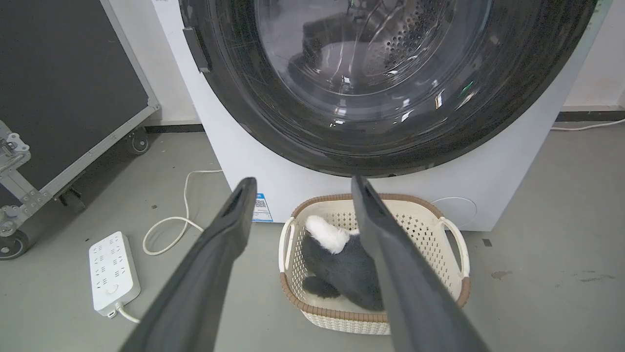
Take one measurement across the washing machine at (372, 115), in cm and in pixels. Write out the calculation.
Actual size: about 59.4 cm
Opposite edges: (197, 115), (556, 115)
Size in pixels = 556 - 197 = 359 px
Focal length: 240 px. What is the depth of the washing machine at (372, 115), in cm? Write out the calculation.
Depth = focal length * actual size / size in pixels = 240 * 59.4 / 359 = 39.7 cm
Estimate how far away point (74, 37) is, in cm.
73.9
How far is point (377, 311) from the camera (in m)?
0.407
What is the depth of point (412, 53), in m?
0.361
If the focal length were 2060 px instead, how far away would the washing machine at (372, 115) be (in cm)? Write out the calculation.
Depth = focal length * actual size / size in pixels = 2060 * 59.4 / 359 = 340.8 cm
